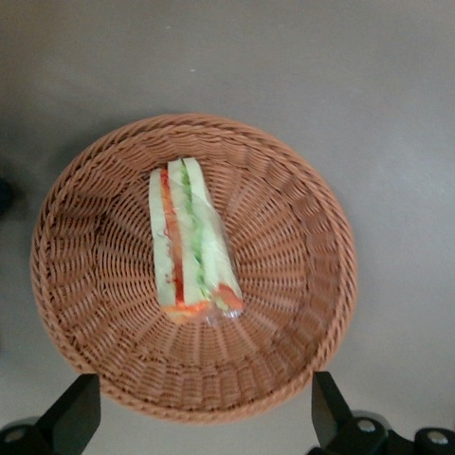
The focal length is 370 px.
Quick one: is the basket located at column 283, row 313 under 0.1 meters wide?
=> no
Give an estimate of the distance between the basket located at column 283, row 313 and the sandwich located at column 191, row 244. No need to be exact.
=> About 0.15 meters.
